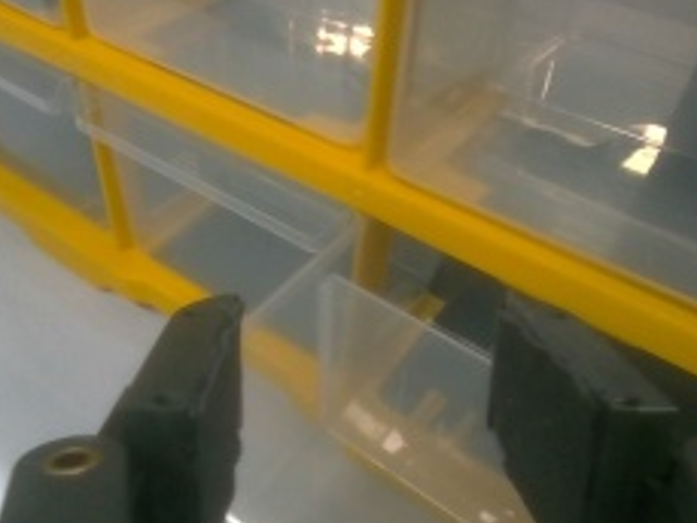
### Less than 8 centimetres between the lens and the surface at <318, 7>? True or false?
False

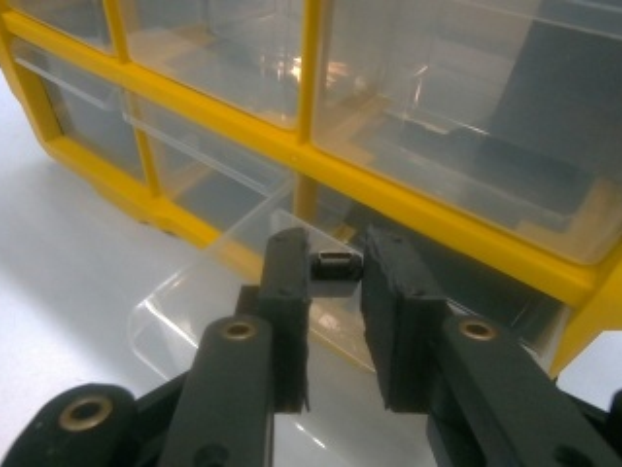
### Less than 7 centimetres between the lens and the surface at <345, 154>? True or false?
False

